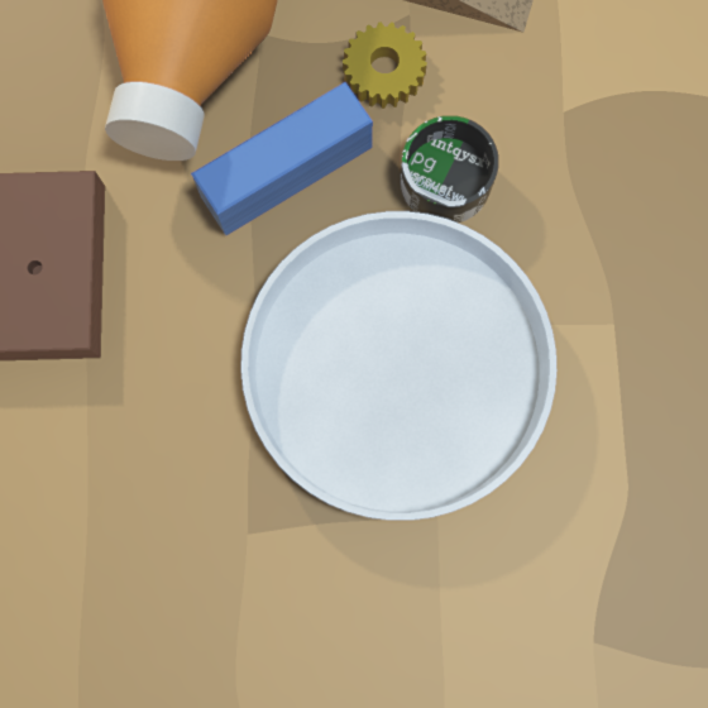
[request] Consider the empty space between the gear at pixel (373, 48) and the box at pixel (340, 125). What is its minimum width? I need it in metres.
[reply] 0.006 m
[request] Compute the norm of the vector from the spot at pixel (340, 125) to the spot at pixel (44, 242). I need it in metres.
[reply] 0.107 m
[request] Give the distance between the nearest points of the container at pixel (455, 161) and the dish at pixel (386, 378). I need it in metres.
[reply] 0.003 m
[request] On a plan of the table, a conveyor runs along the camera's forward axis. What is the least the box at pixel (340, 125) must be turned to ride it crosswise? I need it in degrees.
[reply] 33 deg
